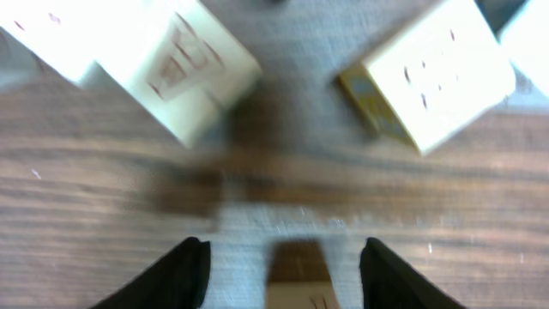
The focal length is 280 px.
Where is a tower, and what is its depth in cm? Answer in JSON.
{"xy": [298, 276], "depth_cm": 11.7}
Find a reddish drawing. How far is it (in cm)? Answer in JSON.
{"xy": [184, 63], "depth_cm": 6.9}
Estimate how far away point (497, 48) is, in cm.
6.9
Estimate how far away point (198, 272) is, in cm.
9.3
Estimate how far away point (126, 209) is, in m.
0.109
